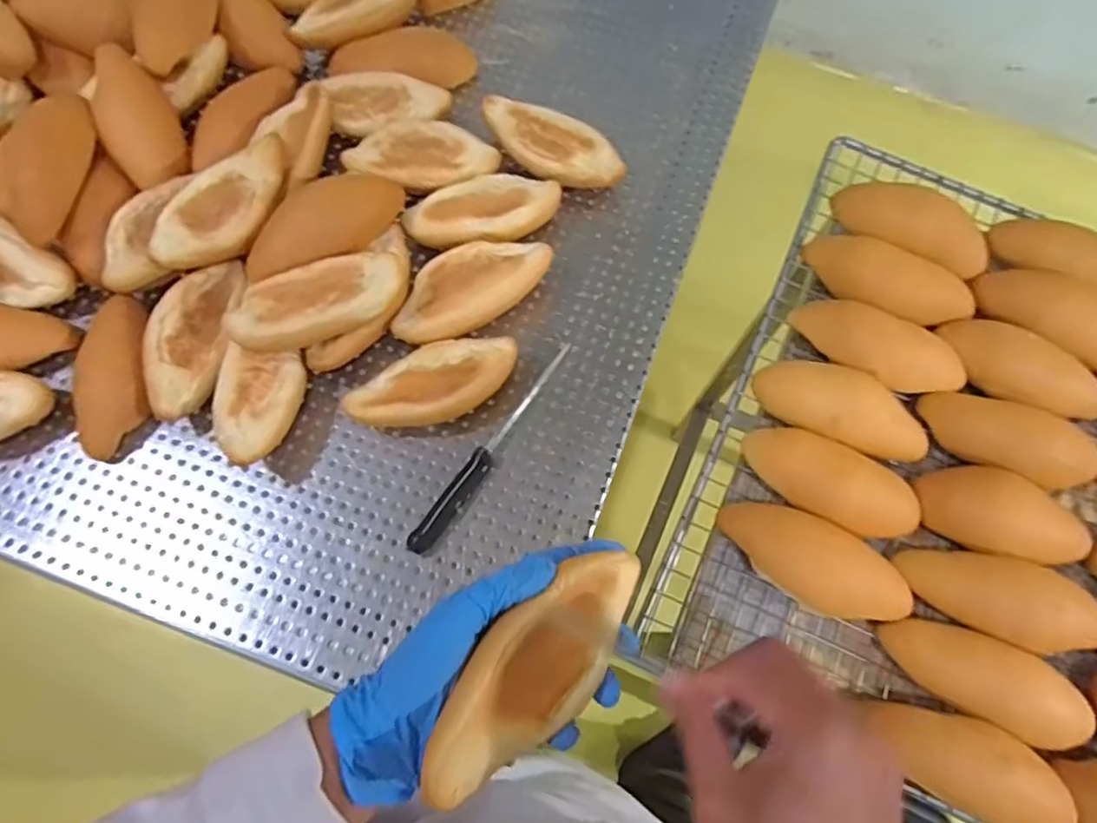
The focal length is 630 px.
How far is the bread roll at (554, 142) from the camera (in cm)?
61.5
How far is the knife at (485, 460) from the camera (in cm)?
53.2
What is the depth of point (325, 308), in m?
0.490
